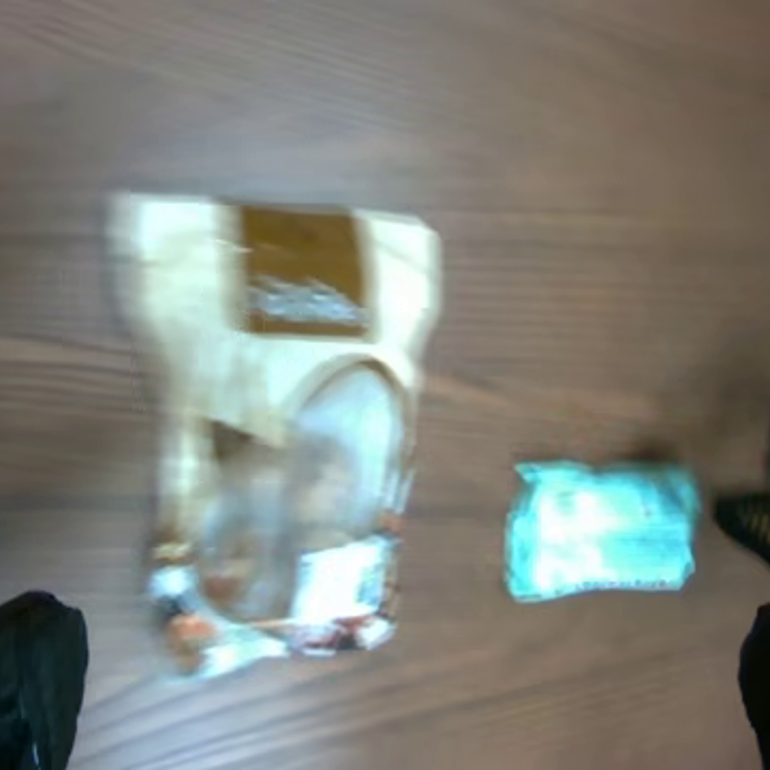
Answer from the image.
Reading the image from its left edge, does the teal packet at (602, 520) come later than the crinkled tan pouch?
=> Yes
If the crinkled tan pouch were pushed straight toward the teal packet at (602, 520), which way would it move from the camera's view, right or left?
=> Right
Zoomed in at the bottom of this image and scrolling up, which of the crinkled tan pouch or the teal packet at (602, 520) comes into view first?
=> The teal packet
